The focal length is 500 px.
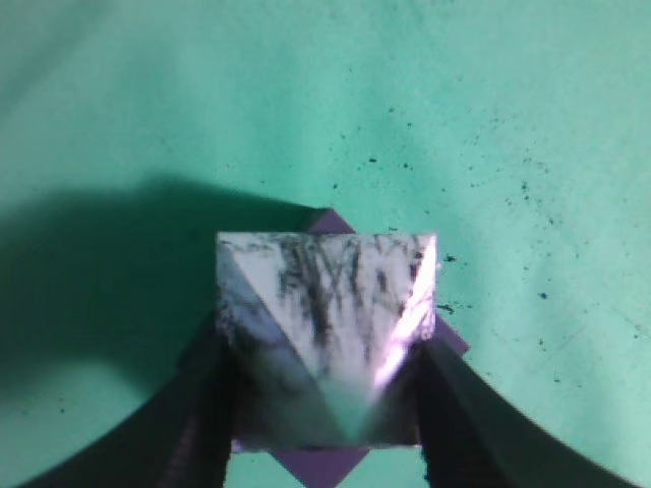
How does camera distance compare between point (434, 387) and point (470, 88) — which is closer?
point (434, 387)

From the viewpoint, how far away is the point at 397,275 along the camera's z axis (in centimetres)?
11.0

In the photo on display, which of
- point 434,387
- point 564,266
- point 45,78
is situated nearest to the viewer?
point 434,387

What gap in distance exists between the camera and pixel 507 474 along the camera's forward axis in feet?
0.22

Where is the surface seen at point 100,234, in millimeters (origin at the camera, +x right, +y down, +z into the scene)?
(-85, 3, 189)

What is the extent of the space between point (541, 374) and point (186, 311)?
149 mm

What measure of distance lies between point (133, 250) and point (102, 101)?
5.7 cm

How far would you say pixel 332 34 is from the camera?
197 mm

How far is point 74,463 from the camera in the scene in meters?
0.07

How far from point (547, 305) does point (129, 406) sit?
0.17 metres

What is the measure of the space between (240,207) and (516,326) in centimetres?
12.4

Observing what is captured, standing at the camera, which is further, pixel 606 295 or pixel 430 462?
pixel 606 295

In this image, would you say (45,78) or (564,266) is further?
(564,266)

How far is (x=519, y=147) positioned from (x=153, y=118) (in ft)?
0.48

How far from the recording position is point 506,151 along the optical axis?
20.7 centimetres

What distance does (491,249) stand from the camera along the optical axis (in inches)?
8.17

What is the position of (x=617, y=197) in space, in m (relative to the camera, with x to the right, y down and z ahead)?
(0.123, -0.012, 0.213)

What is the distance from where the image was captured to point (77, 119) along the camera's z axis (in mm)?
186

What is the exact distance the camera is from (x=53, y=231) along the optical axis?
0.19m

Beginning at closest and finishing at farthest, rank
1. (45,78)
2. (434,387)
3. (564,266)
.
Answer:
(434,387) < (45,78) < (564,266)

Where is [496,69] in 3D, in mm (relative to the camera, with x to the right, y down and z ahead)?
(69, -64, 206)

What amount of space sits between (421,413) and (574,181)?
143mm

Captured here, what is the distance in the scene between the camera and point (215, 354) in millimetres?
103
